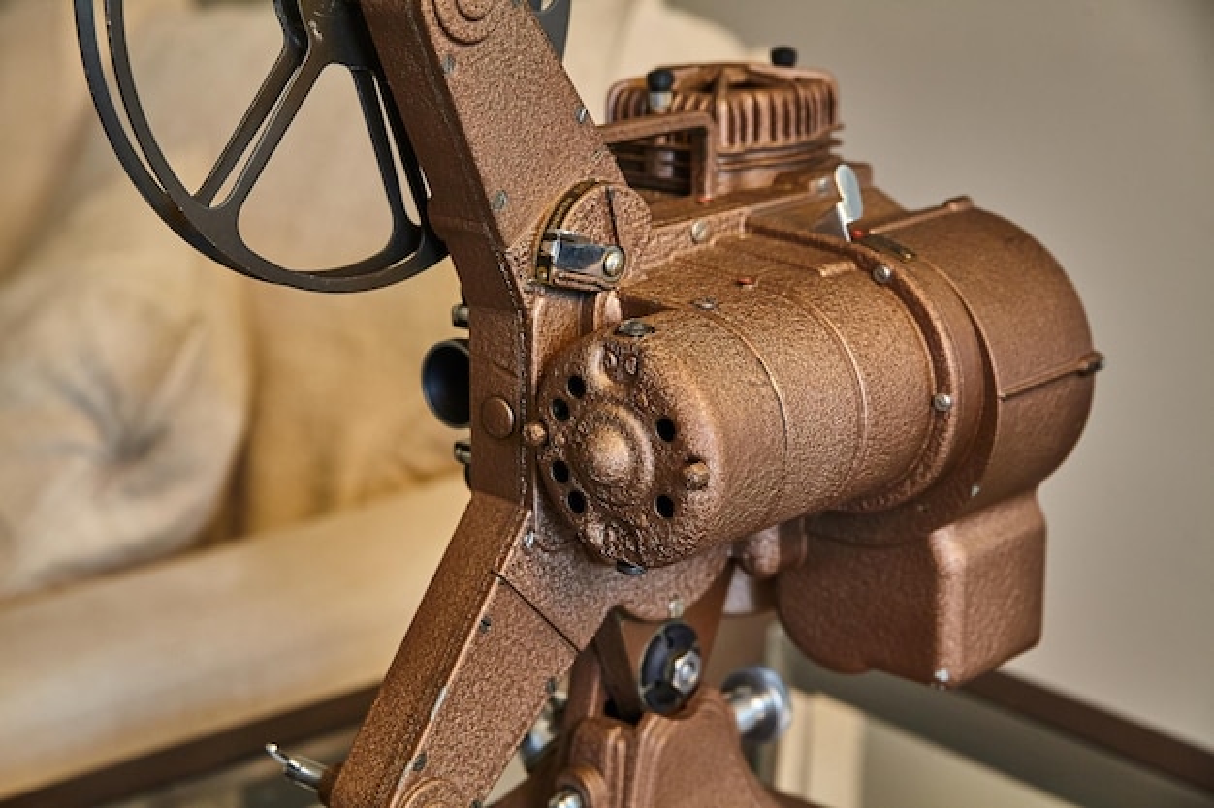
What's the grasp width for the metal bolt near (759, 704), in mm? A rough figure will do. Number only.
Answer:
27
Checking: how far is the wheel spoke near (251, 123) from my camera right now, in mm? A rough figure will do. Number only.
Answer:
754
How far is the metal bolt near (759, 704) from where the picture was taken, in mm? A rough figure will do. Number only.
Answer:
922
